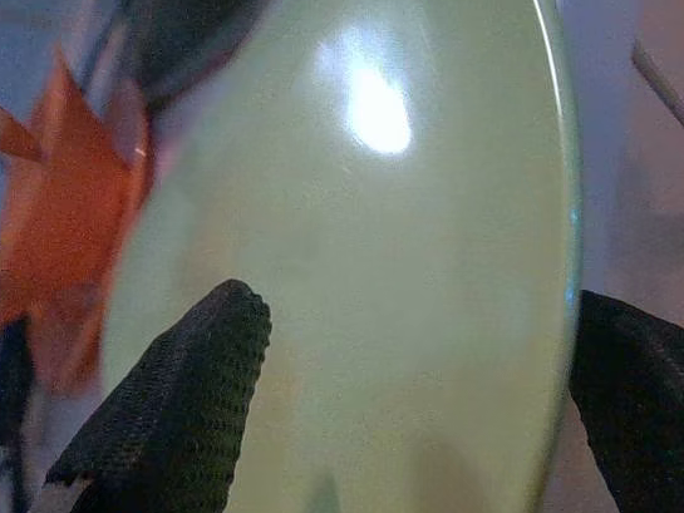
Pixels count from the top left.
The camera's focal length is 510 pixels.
Q1. Give me the depth of the spot at 362,69. Tell me briefly.
A1. It's about 15.8 centimetres away.

Q2. Estimate how far from the lens the spot at 109,241 is. Tell me briefly.
A2. Approximately 33.3 centimetres.

Q3. what is distance of the spot at 212,507 to the camera
Tell me briefly.
A3. It's about 7.4 centimetres away.

Q4. distance camera the spot at 379,484
Tell me briefly.
A4. I'd estimate 11.0 centimetres.

Q5. how much farther is the spot at 96,65 compared to the spot at 532,452
Tell me briefly.
A5. Close to 46.2 centimetres.

Q6. How far from the camera would you say the spot at 134,465 is? Tell me briefly.
A6. That's 5.9 centimetres.

